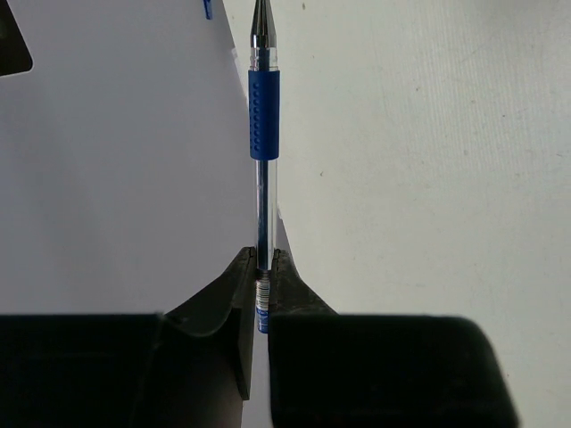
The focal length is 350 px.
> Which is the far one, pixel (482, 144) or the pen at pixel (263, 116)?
pixel (482, 144)
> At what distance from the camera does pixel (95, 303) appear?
562mm
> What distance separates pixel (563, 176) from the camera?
231mm
